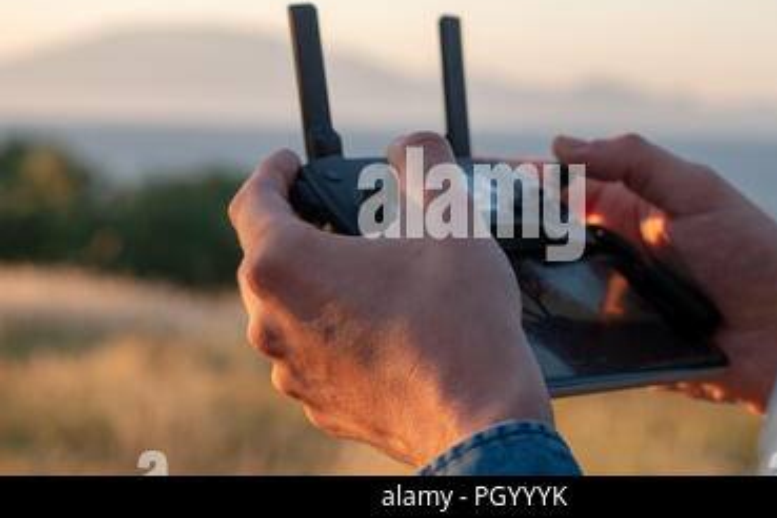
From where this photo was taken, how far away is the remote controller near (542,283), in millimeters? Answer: roughly 528 mm
